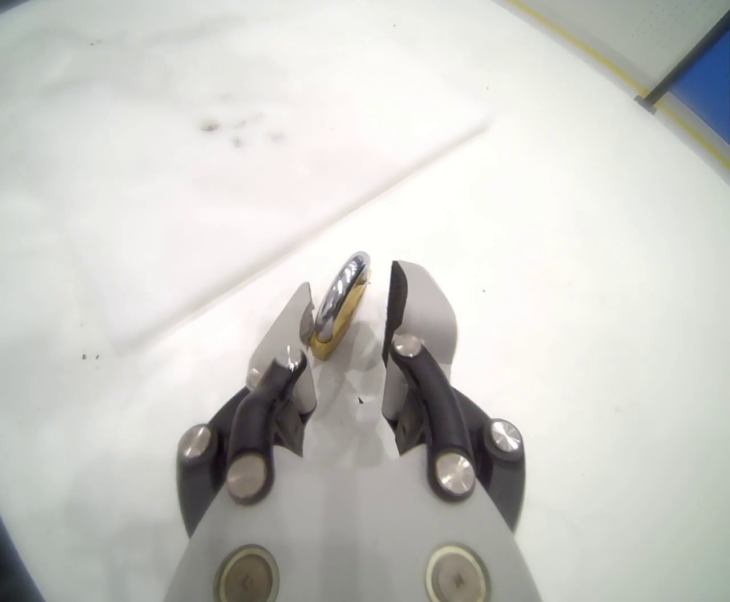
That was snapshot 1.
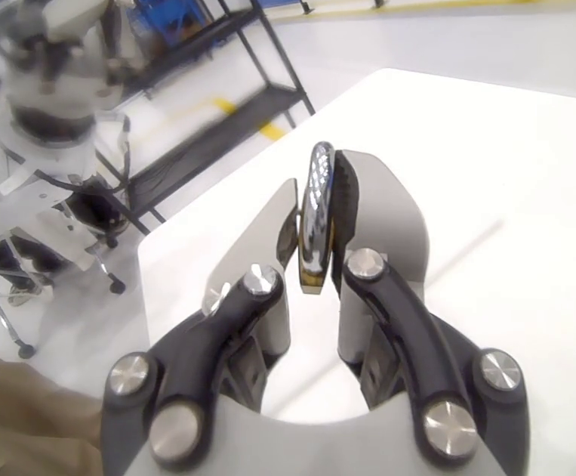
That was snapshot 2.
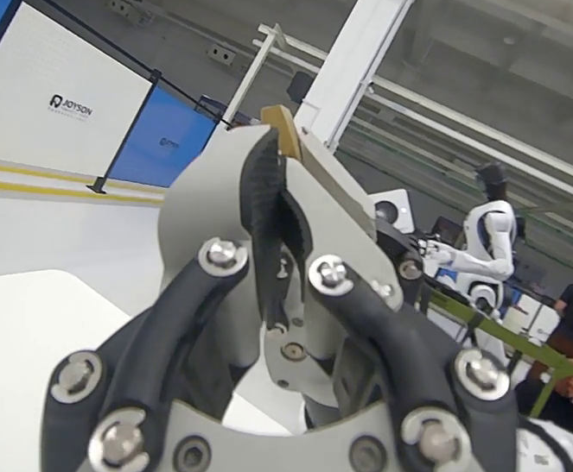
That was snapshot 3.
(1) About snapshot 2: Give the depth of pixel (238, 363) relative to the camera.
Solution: 88 mm
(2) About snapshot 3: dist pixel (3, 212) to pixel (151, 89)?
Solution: 1759 mm
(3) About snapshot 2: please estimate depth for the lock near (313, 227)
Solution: 111 mm
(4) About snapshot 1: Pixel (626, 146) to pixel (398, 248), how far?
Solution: 259 mm
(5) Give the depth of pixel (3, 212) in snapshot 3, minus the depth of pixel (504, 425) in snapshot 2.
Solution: 2149 mm
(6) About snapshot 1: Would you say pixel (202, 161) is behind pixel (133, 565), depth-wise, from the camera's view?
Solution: yes
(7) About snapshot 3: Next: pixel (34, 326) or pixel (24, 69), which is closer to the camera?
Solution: pixel (34, 326)
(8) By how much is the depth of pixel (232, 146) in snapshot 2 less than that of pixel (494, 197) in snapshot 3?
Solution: 1257 mm
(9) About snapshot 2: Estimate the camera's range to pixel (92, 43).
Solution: 250 mm
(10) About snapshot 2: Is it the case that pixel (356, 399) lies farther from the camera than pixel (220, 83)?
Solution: no
